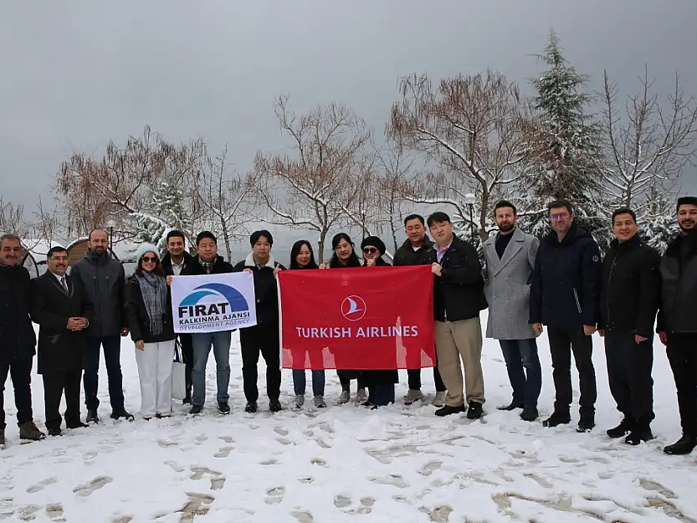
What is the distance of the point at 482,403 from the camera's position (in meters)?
5.84

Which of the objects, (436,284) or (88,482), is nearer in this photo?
(88,482)

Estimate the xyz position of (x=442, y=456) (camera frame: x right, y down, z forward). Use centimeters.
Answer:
(82, 171, 452)

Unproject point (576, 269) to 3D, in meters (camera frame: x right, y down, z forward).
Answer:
(2.28, 0.08, 5.15)

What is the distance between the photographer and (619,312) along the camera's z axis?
473 cm

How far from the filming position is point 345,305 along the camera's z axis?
249 inches

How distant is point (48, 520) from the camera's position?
360cm

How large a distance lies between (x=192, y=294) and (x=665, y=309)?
5001mm

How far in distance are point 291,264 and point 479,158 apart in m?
15.4

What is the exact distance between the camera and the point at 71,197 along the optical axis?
2499 cm

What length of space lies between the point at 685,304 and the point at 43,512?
16.9 ft

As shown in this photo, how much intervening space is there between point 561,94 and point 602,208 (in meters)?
8.51

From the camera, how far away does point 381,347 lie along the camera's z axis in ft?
20.3

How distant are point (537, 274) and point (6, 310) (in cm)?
547

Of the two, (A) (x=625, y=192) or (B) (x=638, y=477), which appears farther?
(A) (x=625, y=192)

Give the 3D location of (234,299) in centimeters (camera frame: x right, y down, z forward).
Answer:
(-139, 46, 633)

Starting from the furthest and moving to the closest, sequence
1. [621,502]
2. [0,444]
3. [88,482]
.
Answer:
[0,444] > [88,482] > [621,502]

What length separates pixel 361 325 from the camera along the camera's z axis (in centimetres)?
627

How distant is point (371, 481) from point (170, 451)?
2025mm

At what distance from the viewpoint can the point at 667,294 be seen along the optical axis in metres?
4.38

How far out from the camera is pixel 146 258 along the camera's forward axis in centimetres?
617

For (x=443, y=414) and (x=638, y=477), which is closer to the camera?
(x=638, y=477)

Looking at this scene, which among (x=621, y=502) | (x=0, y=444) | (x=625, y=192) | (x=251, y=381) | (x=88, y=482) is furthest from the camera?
(x=625, y=192)
